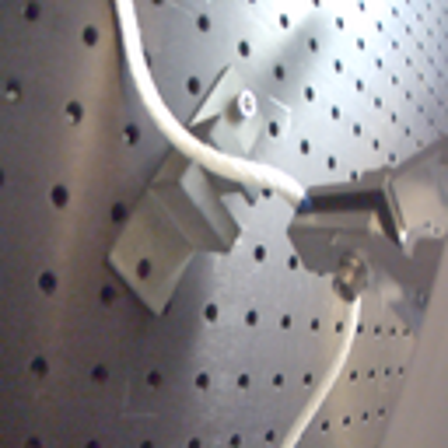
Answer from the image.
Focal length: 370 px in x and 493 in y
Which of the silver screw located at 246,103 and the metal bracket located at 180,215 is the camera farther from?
the silver screw

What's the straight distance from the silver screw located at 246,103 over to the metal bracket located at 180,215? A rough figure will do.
approximately 0.05 m

